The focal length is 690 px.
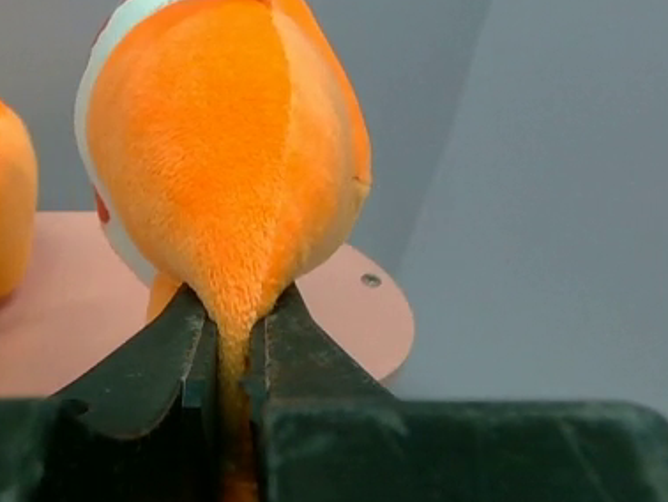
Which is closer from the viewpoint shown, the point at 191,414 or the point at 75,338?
the point at 191,414

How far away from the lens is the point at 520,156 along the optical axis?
2.370 feet

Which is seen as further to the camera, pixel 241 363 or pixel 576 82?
pixel 576 82

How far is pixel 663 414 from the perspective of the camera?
661 millimetres

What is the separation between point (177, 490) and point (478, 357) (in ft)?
2.509

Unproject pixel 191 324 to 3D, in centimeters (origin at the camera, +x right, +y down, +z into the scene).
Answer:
(-2.2, 1.1, 10.4)

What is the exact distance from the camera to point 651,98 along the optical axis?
621mm

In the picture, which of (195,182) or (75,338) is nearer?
(195,182)

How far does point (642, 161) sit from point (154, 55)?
1.933 feet

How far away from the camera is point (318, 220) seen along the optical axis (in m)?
0.132

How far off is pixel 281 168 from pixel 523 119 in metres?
0.634

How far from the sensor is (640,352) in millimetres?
668

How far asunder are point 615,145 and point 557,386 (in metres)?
0.250

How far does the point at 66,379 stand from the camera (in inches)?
12.06

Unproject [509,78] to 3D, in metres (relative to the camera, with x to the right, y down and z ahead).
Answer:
(0.180, -0.178, 0.718)

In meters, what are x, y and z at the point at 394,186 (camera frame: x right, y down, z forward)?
(0.067, -0.073, 0.785)

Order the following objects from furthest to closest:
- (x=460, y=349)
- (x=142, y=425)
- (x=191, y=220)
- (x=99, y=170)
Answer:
(x=460, y=349) → (x=99, y=170) → (x=191, y=220) → (x=142, y=425)

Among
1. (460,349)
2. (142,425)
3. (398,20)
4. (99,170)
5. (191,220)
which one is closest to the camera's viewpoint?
(142,425)

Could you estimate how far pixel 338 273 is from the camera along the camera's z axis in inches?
17.75

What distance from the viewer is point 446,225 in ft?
2.646

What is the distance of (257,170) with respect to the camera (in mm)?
123

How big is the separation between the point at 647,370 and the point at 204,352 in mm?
653

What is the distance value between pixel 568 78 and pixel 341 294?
379 millimetres
